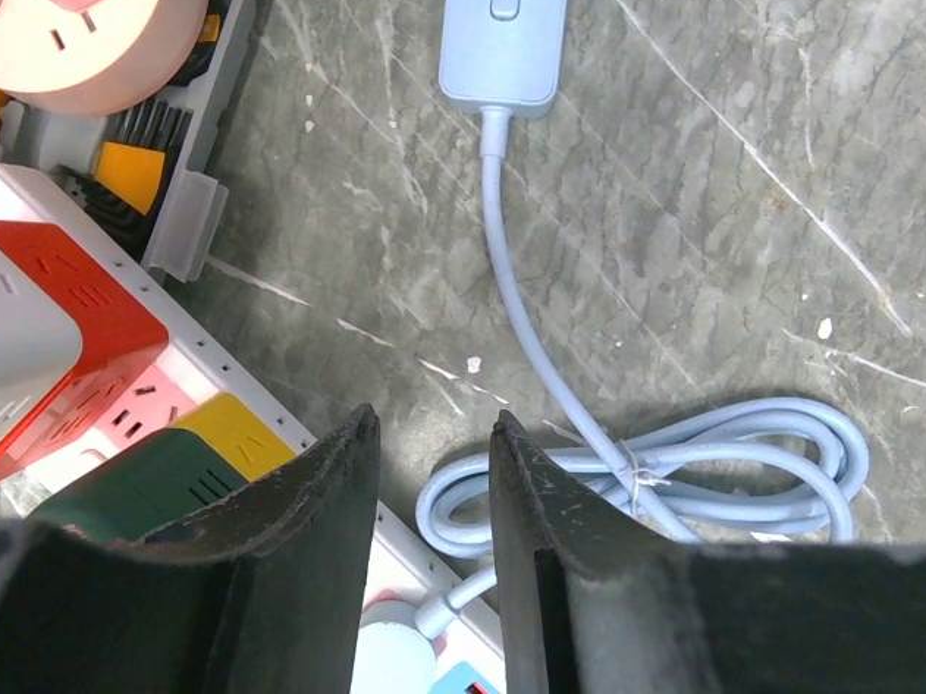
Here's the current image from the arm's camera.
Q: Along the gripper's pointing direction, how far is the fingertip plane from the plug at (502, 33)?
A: The approach depth from the fingertips to the plug at (502, 33) is about 0.151 meters.
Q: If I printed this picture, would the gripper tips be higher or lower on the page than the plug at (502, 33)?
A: In the picture, the gripper tips appear lower than the plug at (502, 33).
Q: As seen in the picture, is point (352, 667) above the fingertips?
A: No.
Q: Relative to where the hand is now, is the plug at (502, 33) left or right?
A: Measured against the claw, the plug at (502, 33) lies right.
